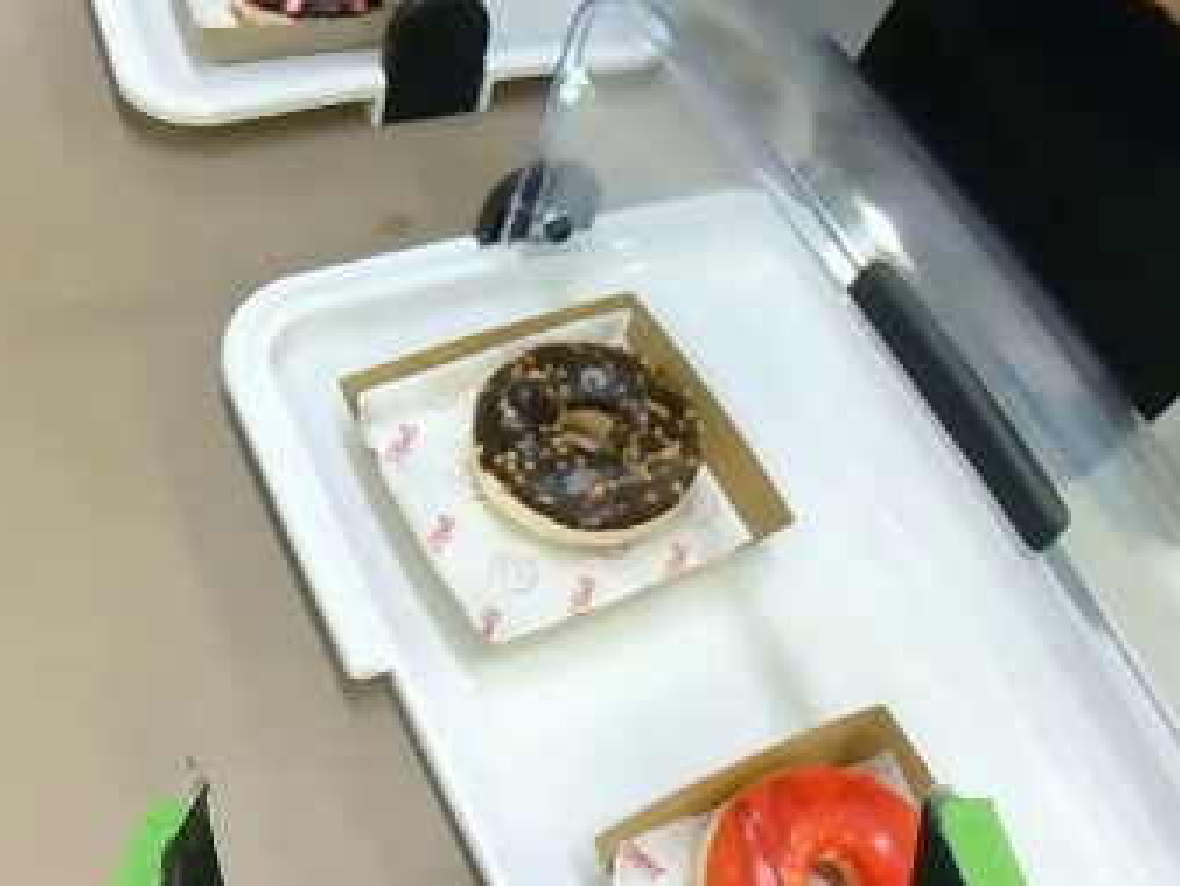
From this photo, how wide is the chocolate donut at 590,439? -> ~9.1 cm
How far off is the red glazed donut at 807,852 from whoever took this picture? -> ~41.7 cm
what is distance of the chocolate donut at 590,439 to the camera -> ~51.0 cm
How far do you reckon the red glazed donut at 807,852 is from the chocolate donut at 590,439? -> ~18.6 cm
